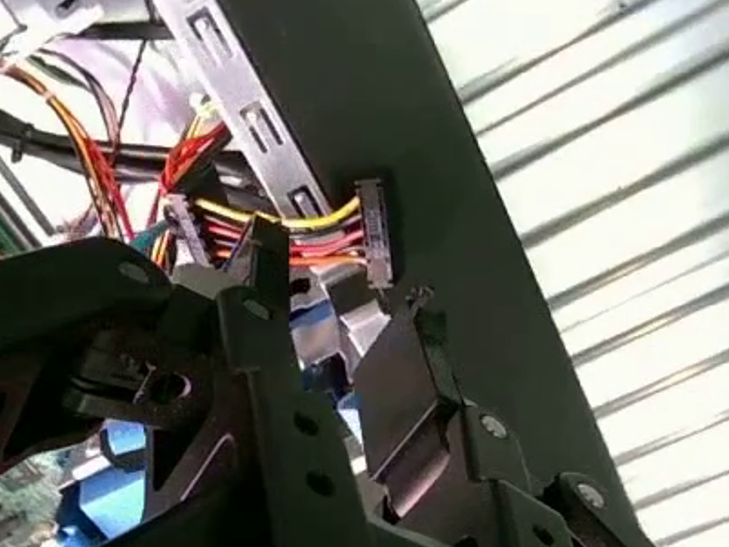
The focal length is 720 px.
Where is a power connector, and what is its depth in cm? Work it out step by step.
Pixel: (368, 228)
Edges: (369, 178), (383, 294)
Span in the image = √((383 − 369)² + (294 − 178)²) = 117 px
Physical span ≈ 2.5 cm
Depth = focal length × physical span / span in the image = 720 × 2.5 / 117 = 15.4 cm
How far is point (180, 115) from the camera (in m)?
0.321
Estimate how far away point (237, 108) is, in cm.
16.5
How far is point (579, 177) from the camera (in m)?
0.346
